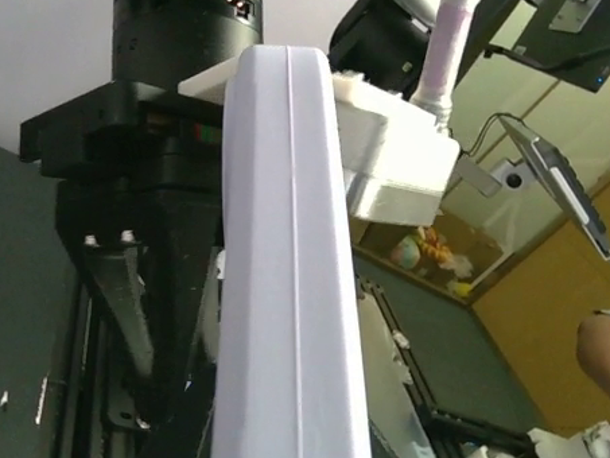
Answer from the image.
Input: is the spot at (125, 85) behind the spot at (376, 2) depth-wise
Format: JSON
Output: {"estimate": false}
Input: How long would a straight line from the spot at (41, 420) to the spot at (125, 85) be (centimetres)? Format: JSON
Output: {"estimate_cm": 37.9}
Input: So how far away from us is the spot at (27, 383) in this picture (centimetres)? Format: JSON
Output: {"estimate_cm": 43.1}
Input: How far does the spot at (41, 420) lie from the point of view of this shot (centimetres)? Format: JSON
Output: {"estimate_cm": 41.7}
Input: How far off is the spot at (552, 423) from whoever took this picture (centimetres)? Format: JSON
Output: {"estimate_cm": 315.3}
